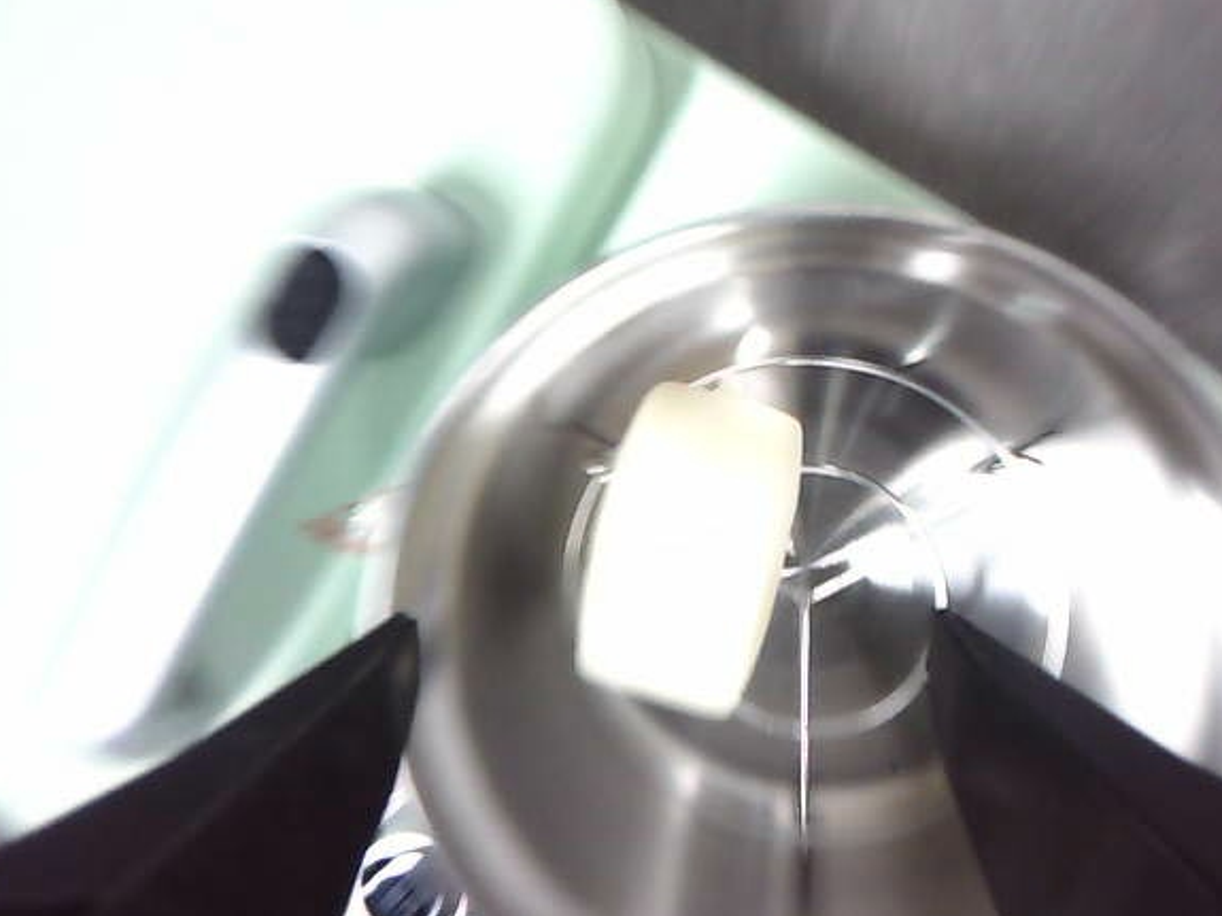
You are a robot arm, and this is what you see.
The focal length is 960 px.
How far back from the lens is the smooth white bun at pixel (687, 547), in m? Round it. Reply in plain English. Relative to the camera, the smooth white bun at pixel (687, 547) sits at a depth of 0.18 m.
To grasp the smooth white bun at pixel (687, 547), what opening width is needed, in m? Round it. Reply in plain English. In reality, the smooth white bun at pixel (687, 547) is 0.04 m wide.
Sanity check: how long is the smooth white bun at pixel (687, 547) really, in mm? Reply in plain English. The estimate for the length of the smooth white bun at pixel (687, 547) is 63 mm.
